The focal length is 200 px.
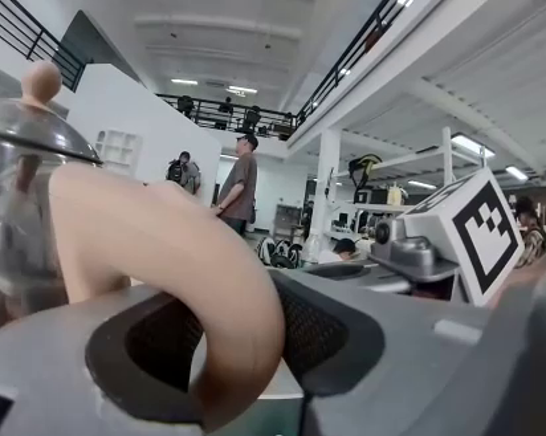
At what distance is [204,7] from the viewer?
3295 millimetres

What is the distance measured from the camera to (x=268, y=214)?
19.879 ft

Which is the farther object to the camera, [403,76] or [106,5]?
[106,5]

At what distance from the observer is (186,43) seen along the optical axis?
451.5cm

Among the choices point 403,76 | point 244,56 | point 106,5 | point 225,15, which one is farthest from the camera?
point 244,56

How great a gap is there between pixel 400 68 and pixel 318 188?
2.035 meters

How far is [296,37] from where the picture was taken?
4.584 meters

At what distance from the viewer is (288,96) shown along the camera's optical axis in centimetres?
638.6

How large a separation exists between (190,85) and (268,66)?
3.343 meters

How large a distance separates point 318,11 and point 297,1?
0.683 meters

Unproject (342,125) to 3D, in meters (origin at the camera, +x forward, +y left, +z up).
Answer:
(2.842, -1.112, 1.372)

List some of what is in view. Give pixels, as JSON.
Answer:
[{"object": "handle", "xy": [206, 292]}]

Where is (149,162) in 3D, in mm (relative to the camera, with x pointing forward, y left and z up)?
(3190, 2315, 986)

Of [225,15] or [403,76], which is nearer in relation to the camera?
[403,76]

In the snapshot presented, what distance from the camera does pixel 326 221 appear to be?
3087 mm

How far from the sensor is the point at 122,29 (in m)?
2.982

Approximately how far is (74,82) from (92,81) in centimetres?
54.4

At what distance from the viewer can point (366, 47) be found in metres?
2.078
